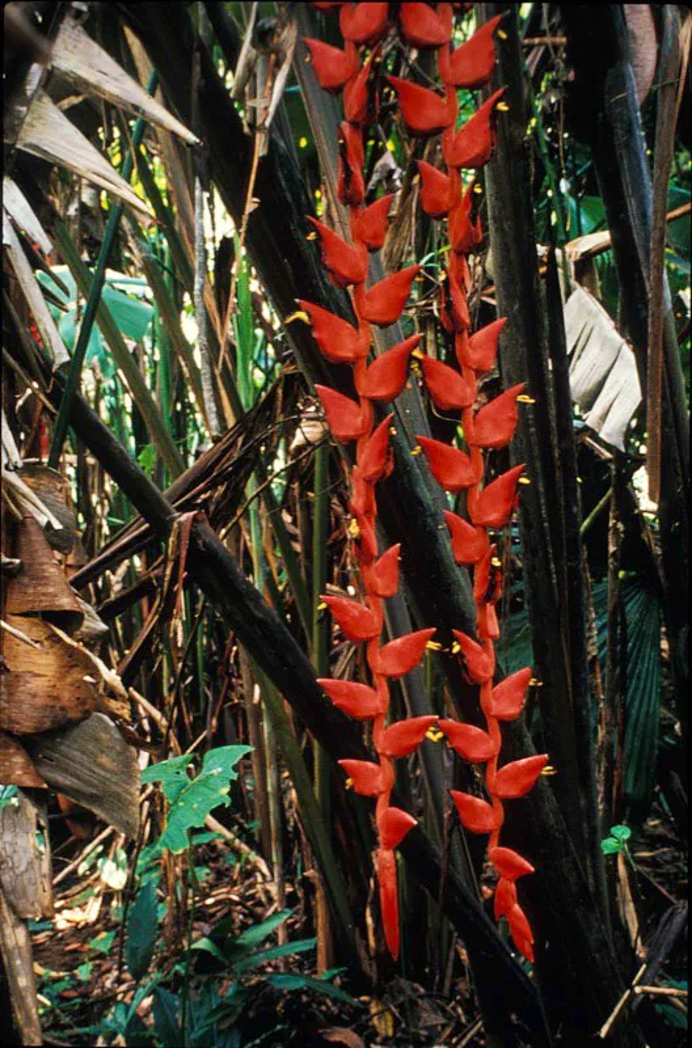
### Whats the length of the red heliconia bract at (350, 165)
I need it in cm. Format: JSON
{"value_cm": 8}

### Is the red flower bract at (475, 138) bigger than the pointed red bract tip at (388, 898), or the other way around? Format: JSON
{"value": "pointed red bract tip"}

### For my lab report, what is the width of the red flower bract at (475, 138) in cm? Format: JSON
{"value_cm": 4}

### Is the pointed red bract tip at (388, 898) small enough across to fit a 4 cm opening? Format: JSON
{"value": true}

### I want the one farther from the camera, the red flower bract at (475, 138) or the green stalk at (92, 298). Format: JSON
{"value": "green stalk"}

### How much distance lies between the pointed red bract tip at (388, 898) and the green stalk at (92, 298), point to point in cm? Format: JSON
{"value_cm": 87}

